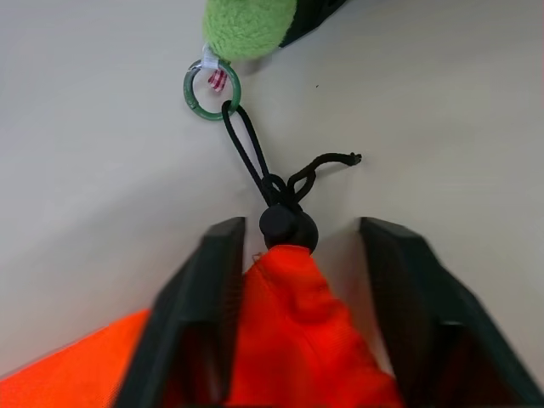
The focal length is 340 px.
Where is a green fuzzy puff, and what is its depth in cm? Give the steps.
Location: (242, 29)
Opposite edges: (204, 30), (286, 30)
Apparent span = 286 − 204 = 82 px
Real span ≈ 2.7 cm
Depth = focal length × real span / apparent span = 340 × 2.7 / 82 = 11.2 cm
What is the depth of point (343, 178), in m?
0.111
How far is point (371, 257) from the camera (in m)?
0.099
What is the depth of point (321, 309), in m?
0.092
